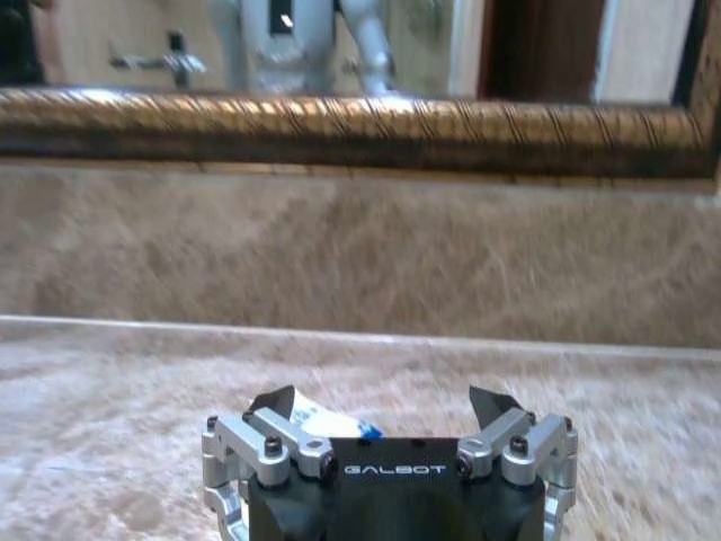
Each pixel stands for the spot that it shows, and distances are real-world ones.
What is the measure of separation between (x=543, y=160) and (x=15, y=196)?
0.533 metres

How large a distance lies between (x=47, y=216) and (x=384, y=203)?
35.8 centimetres

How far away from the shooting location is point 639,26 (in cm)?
57.1

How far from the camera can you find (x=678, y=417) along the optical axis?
0.948 ft

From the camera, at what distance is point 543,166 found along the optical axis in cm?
32.5

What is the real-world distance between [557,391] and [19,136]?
21.54 inches

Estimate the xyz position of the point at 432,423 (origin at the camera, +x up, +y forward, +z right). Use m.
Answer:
(-0.087, 0.286, 0.053)

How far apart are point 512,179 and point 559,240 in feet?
0.206

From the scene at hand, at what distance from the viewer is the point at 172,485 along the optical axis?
9.40 inches

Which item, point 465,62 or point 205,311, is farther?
point 465,62

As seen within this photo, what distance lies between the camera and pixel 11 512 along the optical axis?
0.222 m

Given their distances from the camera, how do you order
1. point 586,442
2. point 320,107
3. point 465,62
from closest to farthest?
point 586,442 → point 320,107 → point 465,62

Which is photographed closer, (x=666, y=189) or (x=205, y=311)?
(x=666, y=189)

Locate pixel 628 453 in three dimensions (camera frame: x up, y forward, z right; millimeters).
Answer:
(-96, 261, 190)

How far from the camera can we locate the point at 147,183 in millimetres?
370

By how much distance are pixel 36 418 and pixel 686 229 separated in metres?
0.560

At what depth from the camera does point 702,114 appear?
29.5cm

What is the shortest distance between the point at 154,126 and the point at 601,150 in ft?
1.343

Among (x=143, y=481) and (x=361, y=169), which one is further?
(x=361, y=169)

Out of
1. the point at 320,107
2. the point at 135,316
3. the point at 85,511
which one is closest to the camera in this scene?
the point at 85,511

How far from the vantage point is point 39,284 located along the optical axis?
40.0 centimetres

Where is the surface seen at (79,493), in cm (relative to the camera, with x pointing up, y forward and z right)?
(-10.5, 23.3, -18.3)

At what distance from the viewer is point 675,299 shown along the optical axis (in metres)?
0.339
